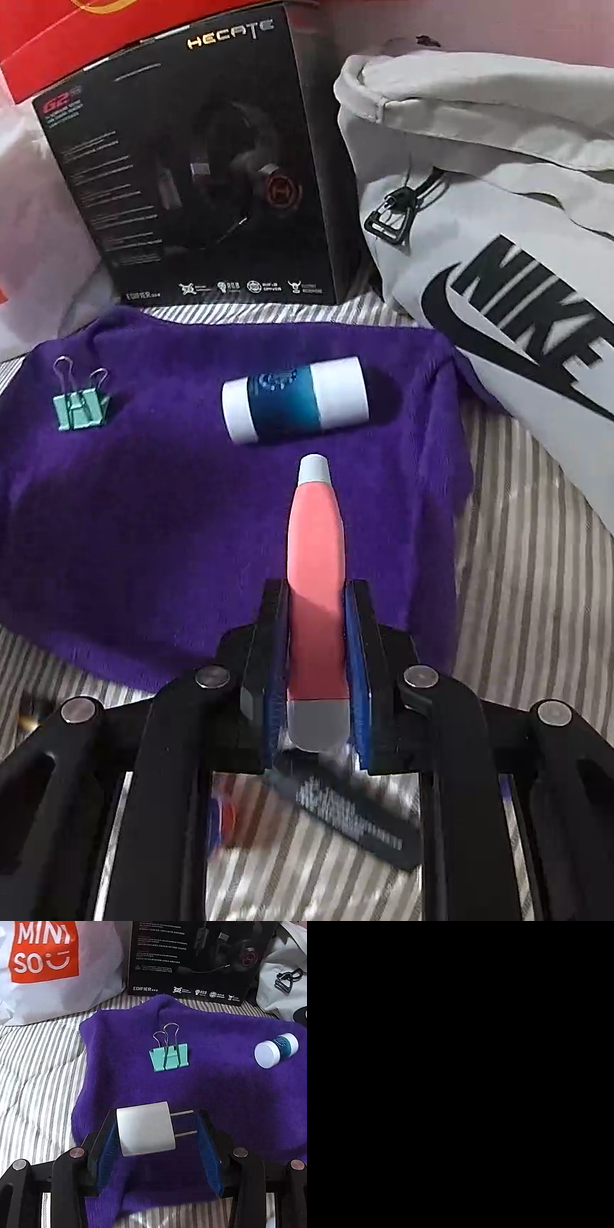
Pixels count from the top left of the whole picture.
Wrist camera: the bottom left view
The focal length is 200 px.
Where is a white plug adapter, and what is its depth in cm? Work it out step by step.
Pixel: (145, 1129)
Edge pixels: (118, 1133), (172, 1125)
Apparent size = √((172 - 118)² + (1133 - 1125)²) = 55 px
Real size ≈ 2.8 cm
Depth = focal length · real size / apparent size = 200 · 2.8 / 55 = 10.2 cm
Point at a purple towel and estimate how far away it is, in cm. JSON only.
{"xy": [226, 1095], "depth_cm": 21.9}
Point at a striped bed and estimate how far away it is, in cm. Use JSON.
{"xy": [25, 1085], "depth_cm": 19.9}
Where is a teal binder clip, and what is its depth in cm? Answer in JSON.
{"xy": [169, 1058], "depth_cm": 22.4}
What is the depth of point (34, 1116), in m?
0.181
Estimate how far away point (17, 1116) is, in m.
0.177
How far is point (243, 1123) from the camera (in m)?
0.201
